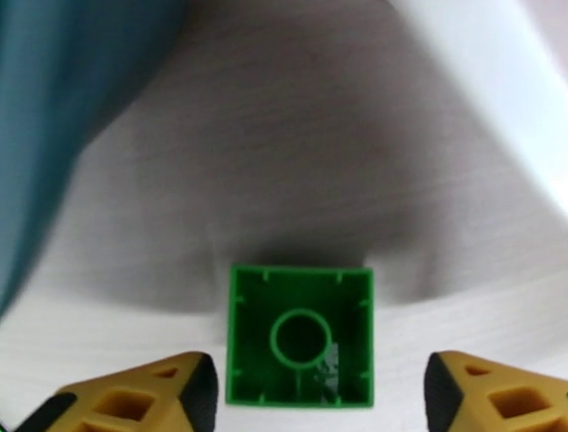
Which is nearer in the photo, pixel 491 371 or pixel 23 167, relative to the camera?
pixel 23 167

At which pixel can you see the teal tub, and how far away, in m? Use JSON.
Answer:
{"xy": [46, 82], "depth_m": 0.029}

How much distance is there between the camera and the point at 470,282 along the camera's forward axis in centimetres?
10.1

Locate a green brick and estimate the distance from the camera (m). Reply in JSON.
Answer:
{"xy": [298, 351], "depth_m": 0.090}

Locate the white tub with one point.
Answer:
(514, 103)

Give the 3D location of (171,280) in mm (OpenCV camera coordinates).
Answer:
(-28, 16, 101)

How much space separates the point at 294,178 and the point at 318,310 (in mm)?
30

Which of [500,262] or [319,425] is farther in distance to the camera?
[319,425]

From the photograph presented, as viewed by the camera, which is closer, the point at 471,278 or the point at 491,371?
the point at 491,371

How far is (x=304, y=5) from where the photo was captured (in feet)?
0.241

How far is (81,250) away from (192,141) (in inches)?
1.71

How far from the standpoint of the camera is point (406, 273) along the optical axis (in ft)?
0.327

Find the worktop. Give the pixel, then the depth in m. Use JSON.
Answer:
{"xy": [294, 131], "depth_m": 0.085}

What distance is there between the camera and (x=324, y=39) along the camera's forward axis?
0.251 feet

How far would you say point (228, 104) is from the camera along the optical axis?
8.2 centimetres

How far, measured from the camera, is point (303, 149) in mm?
86

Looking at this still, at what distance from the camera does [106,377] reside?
7.5cm

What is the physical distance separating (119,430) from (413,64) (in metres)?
0.090

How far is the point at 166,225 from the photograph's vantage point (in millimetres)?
95

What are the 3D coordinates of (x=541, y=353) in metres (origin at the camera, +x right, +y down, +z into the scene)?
(0.086, 0.049, 0.116)

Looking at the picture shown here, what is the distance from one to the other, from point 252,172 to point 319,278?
27 mm
